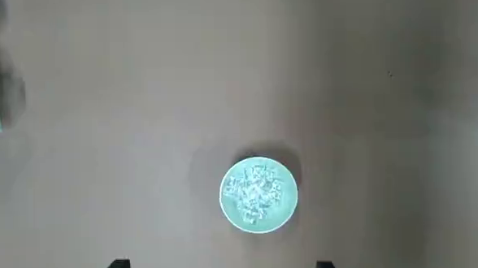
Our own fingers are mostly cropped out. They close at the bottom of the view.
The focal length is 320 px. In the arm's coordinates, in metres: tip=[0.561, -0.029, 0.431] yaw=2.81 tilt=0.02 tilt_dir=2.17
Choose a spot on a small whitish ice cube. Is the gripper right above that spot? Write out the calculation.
Small whitish ice cube: at (255, 191)
Going straight down, the gripper lands at: (238, 162)
Error right in the image ≈ 0.031 m
Error up in the image ≈ -0.056 m
Image right, in the arm's axes = (cos(yaw), sin(yaw)) = (cos(2.81), sin(2.81)) = (-0.946, 0.326)
Image up, in the arm's axes = (-sin(yaw), cos(yaw)) = (-0.326, -0.946)
Move = error right × image right + error up × image up = 0.031 × (-0.946, 0.326) + (-0.056) × (-0.326, -0.946) = (-0.011, 0.063) m
Target = tip + move = (0.561, -0.029) + (-0.011, 0.063) = (0.550, 0.034) m
Distance to move = √((-0.011)² + 0.063²) = 0.064 m
Lined up (within 0.02 m)? 0.064 ≥ 0.02, so no
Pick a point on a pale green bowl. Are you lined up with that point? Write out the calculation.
Pale green bowl: at (279, 213)
Going straight down, the gripper lands at: (238, 162)
Error right in the image ≈ 0.072 m
Error up in the image ≈ -0.097 m
Image right, in the arm's axes = (cos(yaw), sin(yaw)) = (cos(2.81), sin(2.81)) = (-0.946, 0.326)
Image up, in the arm's axes = (-sin(yaw), cos(yaw)) = (-0.326, -0.946)
Move = error right × image right + error up × image up = 0.072 × (-0.946, 0.326) + (-0.097) × (-0.326, -0.946) = (-0.036, 0.115) m
Target = tip + move = (0.561, -0.029) + (-0.036, 0.115) = (0.525, 0.086) m
Distance to move = √((-0.036)² + 0.115²) = 0.121 m
Lined up (within 0.02 m)? 0.121 ≥ 0.02, so no
